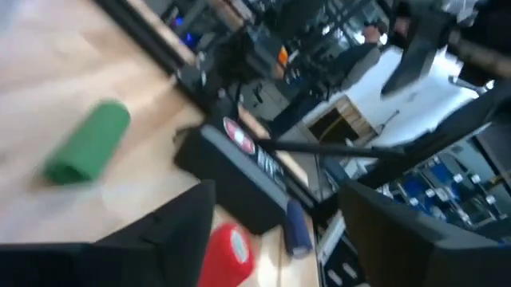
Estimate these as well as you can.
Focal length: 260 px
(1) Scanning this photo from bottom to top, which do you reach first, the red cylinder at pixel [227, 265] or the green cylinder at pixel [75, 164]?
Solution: the red cylinder
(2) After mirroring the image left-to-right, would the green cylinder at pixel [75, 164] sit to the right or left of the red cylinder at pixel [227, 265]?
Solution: right
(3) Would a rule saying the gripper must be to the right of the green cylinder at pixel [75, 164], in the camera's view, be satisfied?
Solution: yes
